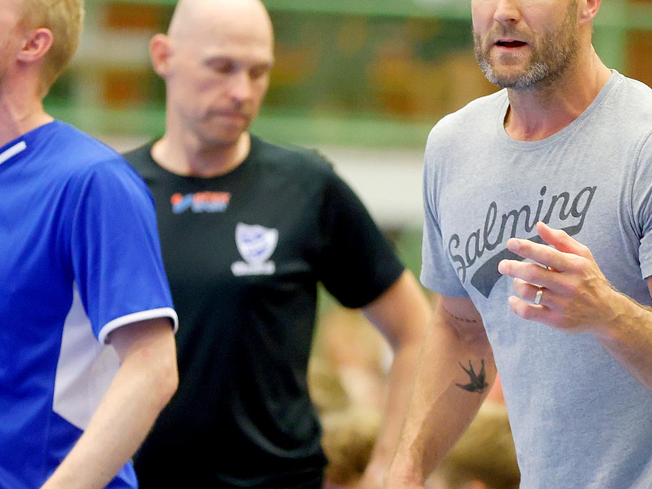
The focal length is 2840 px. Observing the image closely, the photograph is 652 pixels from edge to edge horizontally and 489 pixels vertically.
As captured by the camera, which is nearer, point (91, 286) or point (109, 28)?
point (91, 286)

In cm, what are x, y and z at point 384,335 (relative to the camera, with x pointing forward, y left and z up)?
(861, -18, -28)

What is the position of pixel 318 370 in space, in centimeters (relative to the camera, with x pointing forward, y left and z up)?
(1167, 3, -52)

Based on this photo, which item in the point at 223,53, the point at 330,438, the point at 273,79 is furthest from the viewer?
the point at 273,79

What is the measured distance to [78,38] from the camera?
6623 millimetres

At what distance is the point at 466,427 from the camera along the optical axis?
6341 millimetres

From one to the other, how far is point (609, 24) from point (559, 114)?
1562 centimetres

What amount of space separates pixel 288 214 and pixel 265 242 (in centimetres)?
16

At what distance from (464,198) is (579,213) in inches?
19.3

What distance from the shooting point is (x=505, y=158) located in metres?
5.65

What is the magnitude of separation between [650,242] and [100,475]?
1208 mm

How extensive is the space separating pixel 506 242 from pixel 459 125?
1.93 ft

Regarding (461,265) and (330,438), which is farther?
(330,438)

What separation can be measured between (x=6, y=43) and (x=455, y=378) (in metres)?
1.23

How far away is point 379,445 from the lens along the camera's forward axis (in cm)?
835

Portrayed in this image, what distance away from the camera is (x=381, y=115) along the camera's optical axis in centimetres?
2116

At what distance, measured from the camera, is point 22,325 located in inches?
233

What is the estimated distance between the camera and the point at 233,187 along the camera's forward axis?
803cm

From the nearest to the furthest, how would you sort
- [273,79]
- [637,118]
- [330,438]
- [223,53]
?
1. [637,118]
2. [223,53]
3. [330,438]
4. [273,79]

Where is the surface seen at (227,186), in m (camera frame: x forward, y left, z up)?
(8.03, 0.28, 0.16)

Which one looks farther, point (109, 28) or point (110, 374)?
point (109, 28)

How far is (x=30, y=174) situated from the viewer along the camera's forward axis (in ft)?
19.9

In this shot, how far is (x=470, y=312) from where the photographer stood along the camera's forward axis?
6.31 meters
